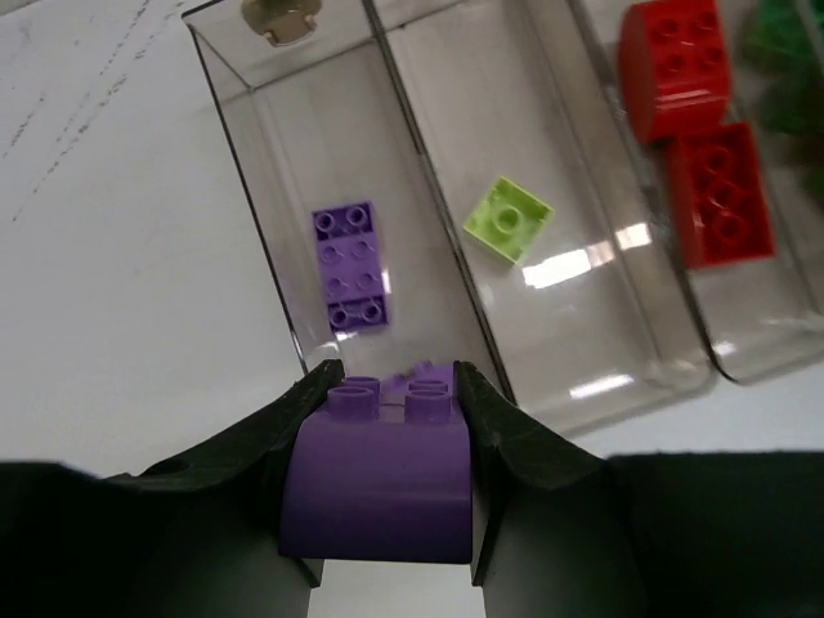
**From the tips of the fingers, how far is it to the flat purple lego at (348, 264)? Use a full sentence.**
Right now, the flat purple lego at (348, 264) is 110 millimeters from the gripper tips.

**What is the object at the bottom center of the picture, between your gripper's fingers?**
A purple toy building block

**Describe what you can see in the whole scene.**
Clear plastic bins stand side by side, with toy building blocks sorted in them by colour: purple on the left, lime green in the middle, and red and darker green toward the right. My black gripper is holding a purple block near the end of the bin with the other purple pieces. The area around the bins is white, with some dark streaks at the upper left.

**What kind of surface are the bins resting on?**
They are on a white surface with some dark streaks.

